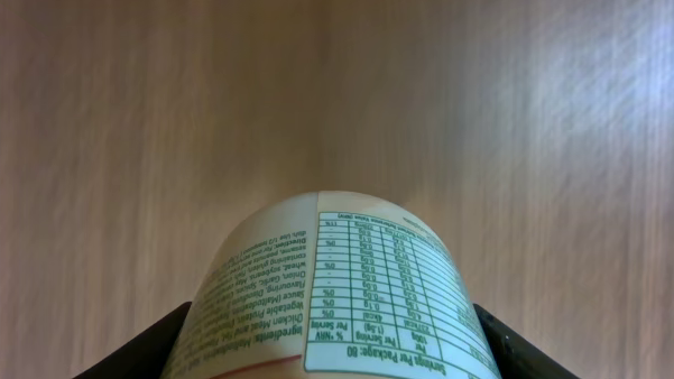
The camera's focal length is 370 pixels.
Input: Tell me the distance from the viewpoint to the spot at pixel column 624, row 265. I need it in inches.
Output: About 6.4 in
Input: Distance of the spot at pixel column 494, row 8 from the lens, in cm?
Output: About 16.7 cm
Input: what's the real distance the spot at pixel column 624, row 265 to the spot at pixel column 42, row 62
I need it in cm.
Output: About 28.5 cm
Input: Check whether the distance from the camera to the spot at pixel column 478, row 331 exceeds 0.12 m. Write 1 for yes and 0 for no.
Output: 0
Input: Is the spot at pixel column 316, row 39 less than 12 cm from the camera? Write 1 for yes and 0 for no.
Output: 0
